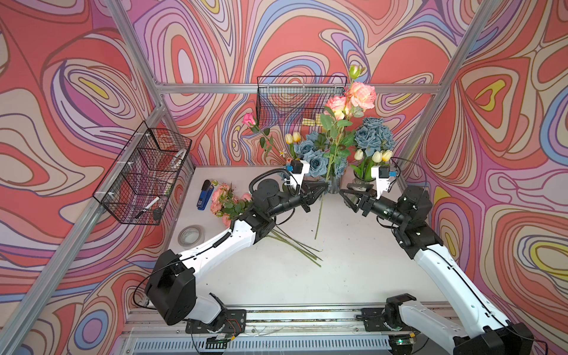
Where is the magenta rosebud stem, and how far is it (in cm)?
(248, 118), 83.4 cm
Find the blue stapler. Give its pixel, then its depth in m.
(207, 188), 1.082 m
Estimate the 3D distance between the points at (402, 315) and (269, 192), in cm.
52.8
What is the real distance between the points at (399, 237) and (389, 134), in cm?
43.0
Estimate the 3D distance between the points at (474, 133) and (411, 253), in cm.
54.6
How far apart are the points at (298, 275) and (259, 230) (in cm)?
39.4
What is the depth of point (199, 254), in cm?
46.0
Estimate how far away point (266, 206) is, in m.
0.558
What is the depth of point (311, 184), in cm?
63.4
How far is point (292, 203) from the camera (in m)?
0.618
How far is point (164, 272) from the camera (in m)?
0.427
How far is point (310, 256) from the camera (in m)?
0.897
